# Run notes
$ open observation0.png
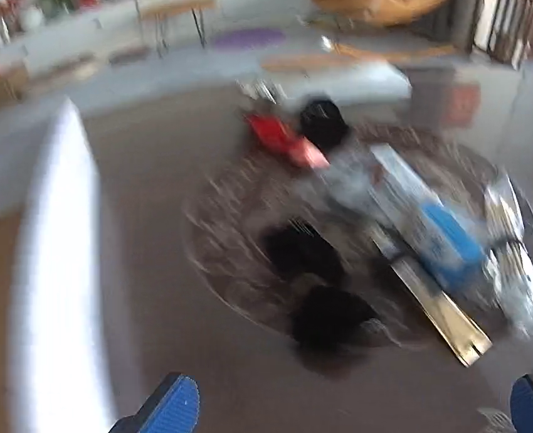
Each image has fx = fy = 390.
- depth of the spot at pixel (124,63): 237.0 cm
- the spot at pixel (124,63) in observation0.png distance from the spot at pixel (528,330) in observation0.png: 268.0 cm
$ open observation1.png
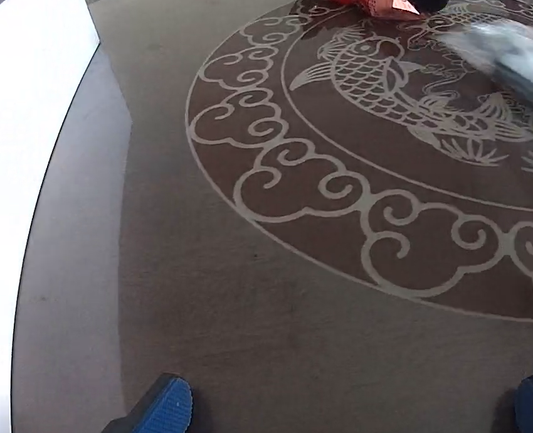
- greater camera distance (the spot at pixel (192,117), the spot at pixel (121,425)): the spot at pixel (192,117)
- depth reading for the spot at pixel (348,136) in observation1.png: 17.1 cm
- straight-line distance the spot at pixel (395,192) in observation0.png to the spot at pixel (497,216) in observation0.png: 9.9 cm
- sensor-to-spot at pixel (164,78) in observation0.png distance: 206.9 cm
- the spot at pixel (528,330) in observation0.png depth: 25.1 cm
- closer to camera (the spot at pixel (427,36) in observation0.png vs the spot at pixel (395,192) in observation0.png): the spot at pixel (395,192) in observation0.png
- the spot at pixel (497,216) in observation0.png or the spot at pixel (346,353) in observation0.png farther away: the spot at pixel (497,216) in observation0.png
